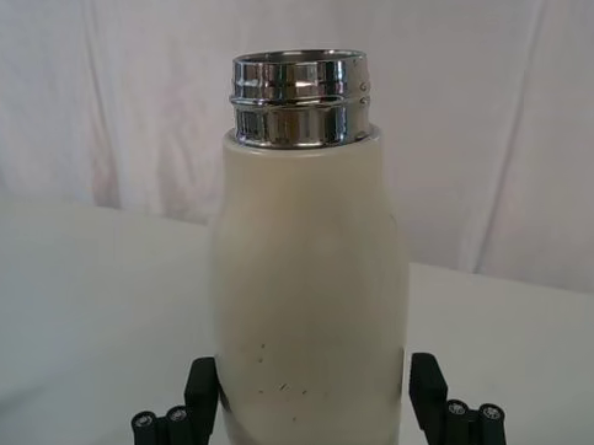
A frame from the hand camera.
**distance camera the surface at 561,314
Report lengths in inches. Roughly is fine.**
Approximately 16 in.

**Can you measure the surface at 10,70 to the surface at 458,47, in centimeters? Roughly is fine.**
Somewhere around 65 cm.

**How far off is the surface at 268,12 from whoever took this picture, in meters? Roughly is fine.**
0.51 m from the camera.

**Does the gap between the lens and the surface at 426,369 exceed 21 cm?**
no

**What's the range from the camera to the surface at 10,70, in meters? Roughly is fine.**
About 0.72 m.

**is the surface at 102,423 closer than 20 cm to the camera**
no

